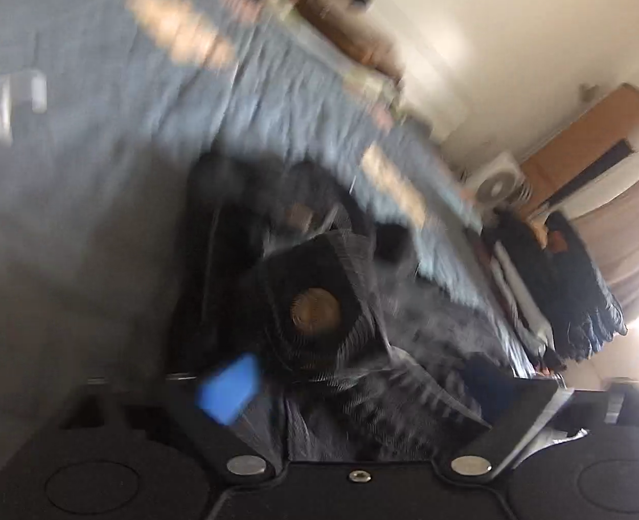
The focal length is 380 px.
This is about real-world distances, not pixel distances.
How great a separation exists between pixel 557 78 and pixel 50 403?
2.438 m

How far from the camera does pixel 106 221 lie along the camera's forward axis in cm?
25.0

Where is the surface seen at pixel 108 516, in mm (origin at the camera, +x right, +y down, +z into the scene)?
(-35, 40, 43)

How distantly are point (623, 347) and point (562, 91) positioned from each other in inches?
59.28

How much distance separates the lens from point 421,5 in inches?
54.32

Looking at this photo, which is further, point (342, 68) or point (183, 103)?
point (342, 68)

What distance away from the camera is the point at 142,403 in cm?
8.2

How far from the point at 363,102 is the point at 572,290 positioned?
90.8 centimetres

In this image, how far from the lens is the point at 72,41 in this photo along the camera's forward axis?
1.229ft

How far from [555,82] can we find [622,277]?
121.0 centimetres

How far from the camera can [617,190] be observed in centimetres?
144.2

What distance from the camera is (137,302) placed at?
0.227 meters

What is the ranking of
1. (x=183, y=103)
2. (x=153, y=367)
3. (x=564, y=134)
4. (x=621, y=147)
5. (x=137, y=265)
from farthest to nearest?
1. (x=564, y=134)
2. (x=621, y=147)
3. (x=183, y=103)
4. (x=137, y=265)
5. (x=153, y=367)

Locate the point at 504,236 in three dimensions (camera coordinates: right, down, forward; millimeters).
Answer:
(494, -65, 940)

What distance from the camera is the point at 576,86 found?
5.762ft

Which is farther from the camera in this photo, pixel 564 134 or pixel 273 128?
pixel 564 134

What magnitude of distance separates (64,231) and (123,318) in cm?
7.7

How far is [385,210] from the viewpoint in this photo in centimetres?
66.5

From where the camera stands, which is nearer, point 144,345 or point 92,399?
point 92,399

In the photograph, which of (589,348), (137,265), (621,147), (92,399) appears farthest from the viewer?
(621,147)

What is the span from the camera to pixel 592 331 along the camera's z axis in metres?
0.692

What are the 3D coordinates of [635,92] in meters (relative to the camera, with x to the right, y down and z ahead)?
(1.727, -0.954, 1.423)

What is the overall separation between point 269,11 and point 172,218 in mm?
993
